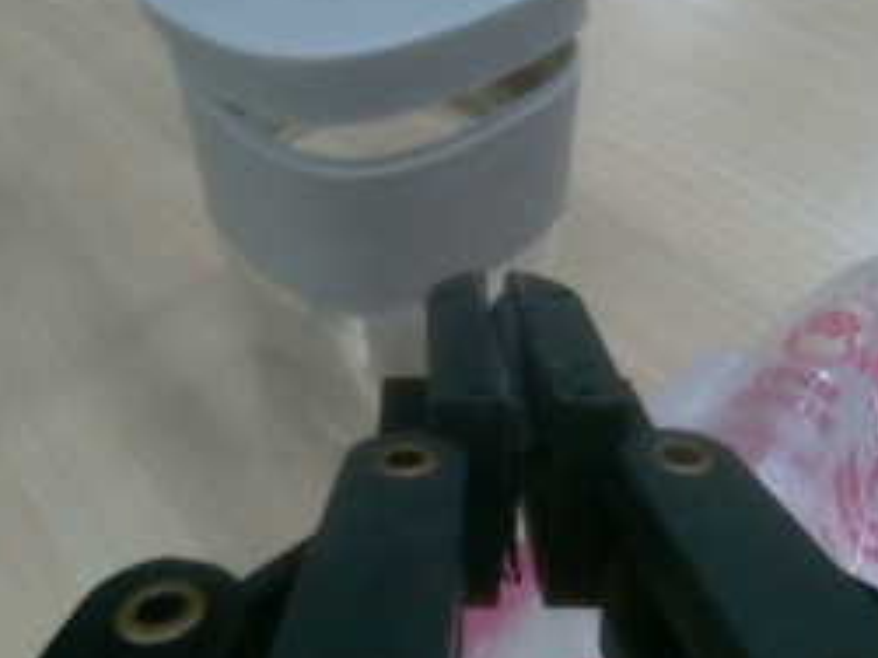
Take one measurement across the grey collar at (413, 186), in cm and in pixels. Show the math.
True size ~ 7.6 cm
Endpoints: (209, 203), (568, 174)
Size in the image = sqrt((568 - 209)**2 + (203 - 174)**2) = 360 px
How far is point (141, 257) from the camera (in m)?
0.261
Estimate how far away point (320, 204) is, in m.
0.133
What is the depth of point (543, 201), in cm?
15.8
